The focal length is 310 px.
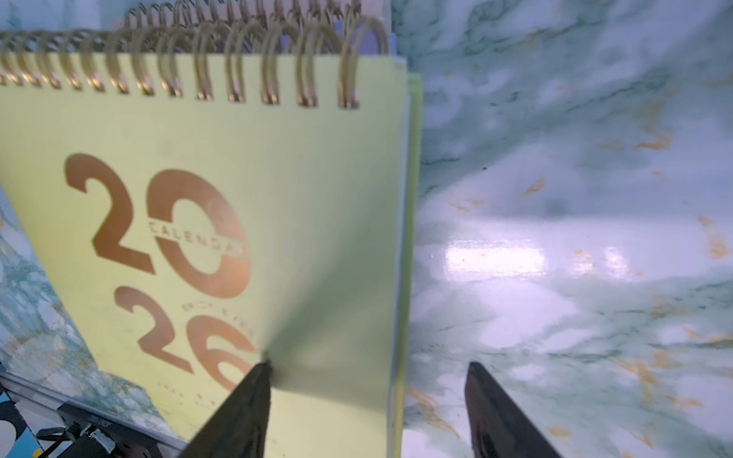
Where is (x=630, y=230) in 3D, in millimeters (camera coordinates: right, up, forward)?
(99, 0, 119)

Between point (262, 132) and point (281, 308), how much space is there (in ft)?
0.152

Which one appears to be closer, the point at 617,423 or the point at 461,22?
the point at 461,22

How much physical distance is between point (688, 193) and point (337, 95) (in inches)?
5.09

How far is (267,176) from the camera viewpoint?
6.8 centimetres

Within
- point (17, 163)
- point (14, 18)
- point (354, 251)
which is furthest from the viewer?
point (14, 18)

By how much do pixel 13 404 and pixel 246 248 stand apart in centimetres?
78.6

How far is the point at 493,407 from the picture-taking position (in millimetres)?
79

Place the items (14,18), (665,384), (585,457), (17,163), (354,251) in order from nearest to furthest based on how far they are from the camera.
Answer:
1. (354,251)
2. (17,163)
3. (665,384)
4. (585,457)
5. (14,18)

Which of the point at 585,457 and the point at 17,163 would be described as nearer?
the point at 17,163

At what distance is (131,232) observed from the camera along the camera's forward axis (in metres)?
0.097

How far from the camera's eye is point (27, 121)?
0.087 m

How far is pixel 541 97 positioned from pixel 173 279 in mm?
140

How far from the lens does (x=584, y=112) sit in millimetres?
110

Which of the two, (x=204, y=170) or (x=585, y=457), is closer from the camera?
(x=204, y=170)

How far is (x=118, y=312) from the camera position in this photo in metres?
0.126

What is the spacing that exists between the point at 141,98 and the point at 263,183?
3.4 cm

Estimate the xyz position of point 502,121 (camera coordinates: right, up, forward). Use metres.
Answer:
(0.052, 0.039, 0.119)

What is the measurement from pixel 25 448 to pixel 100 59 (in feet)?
2.792

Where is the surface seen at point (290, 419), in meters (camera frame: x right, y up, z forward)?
(-0.027, -0.062, 0.112)

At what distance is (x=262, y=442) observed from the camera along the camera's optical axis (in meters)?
0.093

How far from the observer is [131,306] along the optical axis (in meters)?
0.120

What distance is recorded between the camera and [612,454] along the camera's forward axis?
15.9cm
